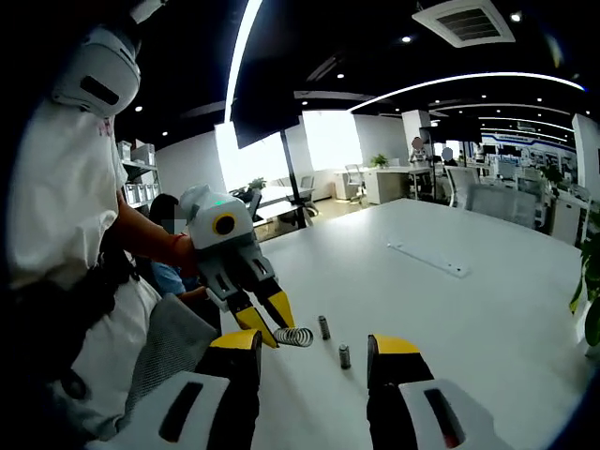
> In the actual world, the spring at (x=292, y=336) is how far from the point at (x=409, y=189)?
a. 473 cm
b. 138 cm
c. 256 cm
a
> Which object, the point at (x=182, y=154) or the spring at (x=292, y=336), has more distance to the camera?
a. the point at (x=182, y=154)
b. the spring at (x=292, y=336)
a
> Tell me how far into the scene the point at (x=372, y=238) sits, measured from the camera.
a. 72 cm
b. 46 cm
a
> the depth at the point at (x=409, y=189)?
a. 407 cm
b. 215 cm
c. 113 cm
a
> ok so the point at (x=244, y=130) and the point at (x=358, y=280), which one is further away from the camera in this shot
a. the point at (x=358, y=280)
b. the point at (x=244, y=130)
b
